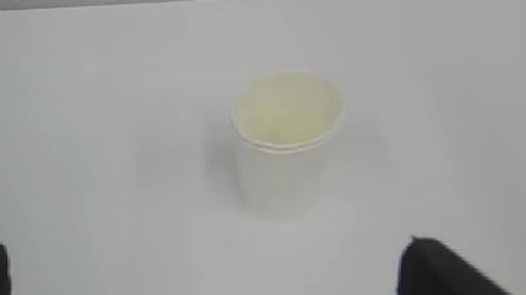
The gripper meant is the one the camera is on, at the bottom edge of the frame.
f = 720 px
Q: Approach-axis distance from fingertips to the paper cup located at (287, 113), please.
A: 0.360 metres
Q: Work out how far left or right the paper cup located at (287, 113) is from the claw.
A: 0.061 metres right
